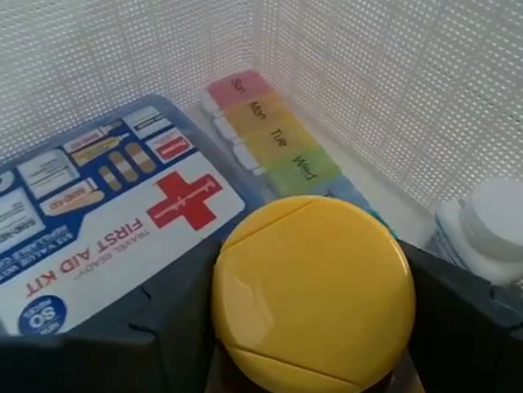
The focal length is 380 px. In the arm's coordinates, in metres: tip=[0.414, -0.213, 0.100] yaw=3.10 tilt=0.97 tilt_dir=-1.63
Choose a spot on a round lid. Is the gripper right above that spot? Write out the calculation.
Round lid: pixel (312, 297)
Where the gripper would land: (311, 255)
Gap right in the picture ≈ -0.003 m
Gap up in the picture ≈ -0.020 m
Picture right, in the arm's axes = (cos(yaw), sin(yaw)) = (cos(3.10), sin(3.10)) = (-0.999, 0.042)
Picture up, in the arm's axes = (-sin(yaw), cos(yaw)) = (-0.042, -0.999)
Move = gap right × picture right + gap up × picture up = -0.003 × (-0.999, 0.042) + (-0.020) × (-0.042, -0.999) = (0.004, 0.020) m
New position = tip + move = (0.414, -0.213) + (0.004, 0.020) = (0.418, -0.193) m
Length of the move = √(0.004² + 0.020²) = 0.02040 m
Lined up (within 0.02 m)? 0.02040 ≥ 0.02, so no
